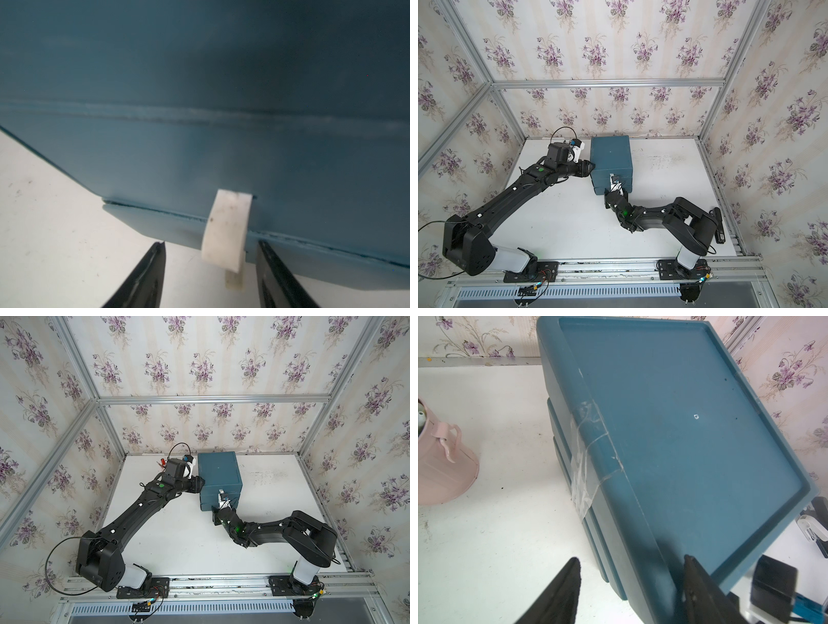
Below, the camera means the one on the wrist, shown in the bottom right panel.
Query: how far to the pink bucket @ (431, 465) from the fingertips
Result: About 0.248 m straight-line.
